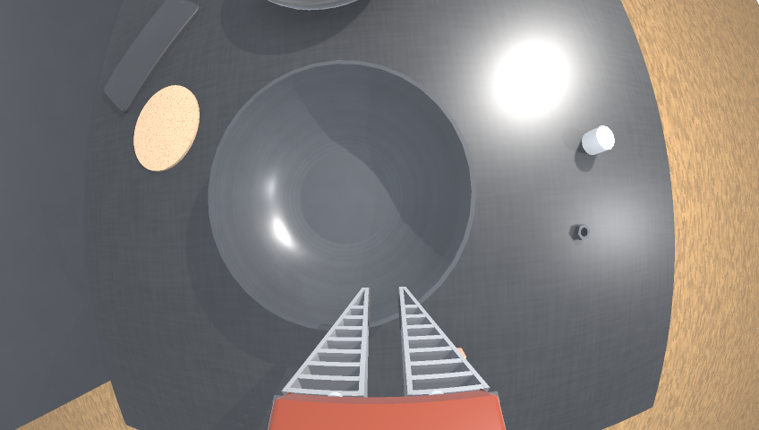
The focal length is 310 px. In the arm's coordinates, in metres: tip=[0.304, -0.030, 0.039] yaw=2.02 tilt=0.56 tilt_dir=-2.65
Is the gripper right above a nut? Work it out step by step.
Nut: at (585, 232)
Spot straight below the gripper: (386, 273)
Gap right in the image ≈ 0.183 m
Gap up in the image ≈ 0.024 m
Image right, in the arm's axes = (cos(yaw), sin(yaw)) = (cos(2.02), sin(2.02)) = (-0.434, 0.901)
Image up, in the arm's axes = (-sin(yaw), cos(yaw)) = (-0.901, -0.434)
Move = gap right · image right + gap up · image up = 0.183 · (-0.434, 0.901) + 0.024 · (-0.901, -0.434) = (-0.101, 0.154) m
New position = tip + move = (0.304, -0.030) + (-0.101, 0.154) = (0.203, 0.124) m
Length of the move = √((-0.101)² + 0.154²) = 0.184 m
Lined up (within 0.02 m)? 0.184 ≥ 0.02, so no
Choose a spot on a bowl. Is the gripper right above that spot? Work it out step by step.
Bowl: at (341, 193)
Spot straight below the gripper: (386, 273)
Gap right in the image ≈ -0.035 m
Gap up in the image ≈ 0.063 m
Image right, in the arm's axes = (cos(yaw), sin(yaw)) = (cos(2.02), sin(2.02)) = (-0.434, 0.901)
Image up, in the arm's axes = (-sin(yaw), cos(yaw)) = (-0.901, -0.434)
Move = gap right · image right + gap up · image up = -0.035 · (-0.434, 0.901) + 0.063 · (-0.901, -0.434) = (-0.042, -0.059) m
New position = tip + move = (0.304, -0.030) + (-0.042, -0.059) = (0.262, -0.089) m
Length of the move = √((-0.042)² + (-0.059)²) = 0.072 m
Lined up (within 0.02 m)? 0.072 ≥ 0.02, so no
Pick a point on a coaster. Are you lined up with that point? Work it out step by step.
Coaster: at (166, 128)
Spot straight below the gripper: (386, 273)
Gap right in the image ≈ -0.220 m
Gap up in the image ≈ 0.137 m
Image right, in the arm's axes = (cos(yaw), sin(yaw)) = (cos(2.02), sin(2.02)) = (-0.434, 0.901)
Image up, in the arm's axes = (-sin(yaw), cos(yaw)) = (-0.901, -0.434)
Move = gap right · image right + gap up · image up = -0.220 · (-0.434, 0.901) + 0.137 · (-0.901, -0.434) = (-0.028, -0.258) m
New position = tip + move = (0.304, -0.030) + (-0.028, -0.258) = (0.276, -0.288) m
Length of the move = √((-0.028)² + (-0.258)²) = 0.260 m
Lined up (within 0.02 m)? 0.260 ≥ 0.02, so no
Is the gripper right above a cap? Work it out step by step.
Cap: at (598, 140)
Spot straight below the gripper: (386, 273)
Gap right in the image ≈ 0.189 m
Gap up in the image ≈ 0.105 m
Image right, in the arm's axes = (cos(yaw), sin(yaw)) = (cos(2.02), sin(2.02)) = (-0.434, 0.901)
Image up, in the arm's axes = (-sin(yaw), cos(yaw)) = (-0.901, -0.434)
Move = gap right · image right + gap up · image up = 0.189 · (-0.434, 0.901) + 0.105 · (-0.901, -0.434) = (-0.177, 0.125) m
New position = tip + move = (0.304, -0.030) + (-0.177, 0.125) = (0.127, 0.095) m
Length of the move = √((-0.177)² + 0.125²) = 0.217 m
Lined up (within 0.02 m)? 0.217 ≥ 0.02, so no
